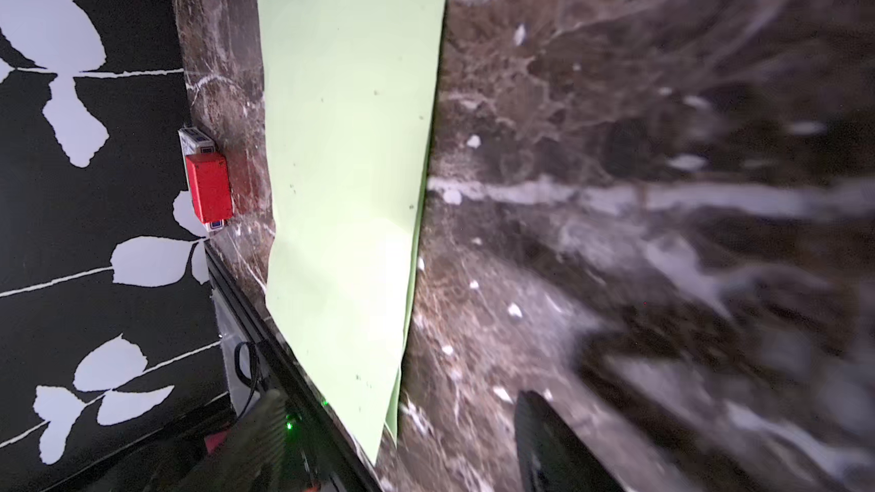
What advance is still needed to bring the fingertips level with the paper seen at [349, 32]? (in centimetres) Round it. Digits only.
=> 10
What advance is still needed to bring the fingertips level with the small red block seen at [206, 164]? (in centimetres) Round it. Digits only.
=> 23
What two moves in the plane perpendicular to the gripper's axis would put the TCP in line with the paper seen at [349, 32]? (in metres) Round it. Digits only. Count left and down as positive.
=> (+0.02, -0.08)
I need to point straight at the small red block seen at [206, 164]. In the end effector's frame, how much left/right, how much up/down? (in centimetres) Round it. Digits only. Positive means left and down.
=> (+18, +2)
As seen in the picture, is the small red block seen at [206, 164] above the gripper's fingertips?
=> yes
